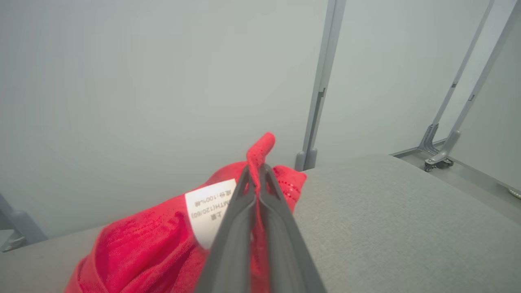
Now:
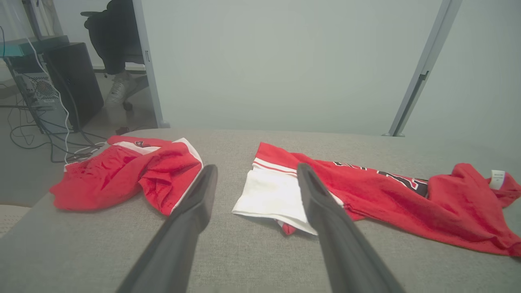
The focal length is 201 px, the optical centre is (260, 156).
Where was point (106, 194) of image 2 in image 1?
out of view
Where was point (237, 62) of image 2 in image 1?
[101, 113]
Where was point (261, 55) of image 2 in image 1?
[135, 100]
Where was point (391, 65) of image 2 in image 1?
[290, 88]
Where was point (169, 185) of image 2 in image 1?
out of view
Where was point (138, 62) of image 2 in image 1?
out of view
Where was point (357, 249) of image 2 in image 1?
on the gripper
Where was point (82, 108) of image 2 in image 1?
out of view
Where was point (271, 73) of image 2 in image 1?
[157, 118]
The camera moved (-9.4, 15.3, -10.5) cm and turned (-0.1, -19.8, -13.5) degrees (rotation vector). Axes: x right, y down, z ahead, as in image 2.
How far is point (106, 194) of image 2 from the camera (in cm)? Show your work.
In image 1: out of view, so can't triangulate
Depth ≈ 26.6 cm
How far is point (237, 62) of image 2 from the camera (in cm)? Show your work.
In image 1: (101, 113)
Lens distortion: small
Corrected for the turn = (101, 113) rotated by (0.1, 19.8, 13.5) degrees = (203, 97)
Disparity in y = 97 - 62 = 35 px
Pixels from centre = 97 - 156 = -59 px
Depth = (focal length × move down - pixels from centre × move ahead) / disparity = (201 × 15.3 - (-59) × (-10.5)) / 35 = (3075.3 - 619.5) / 35 = 2455.8 / 35 = 70.2 cm
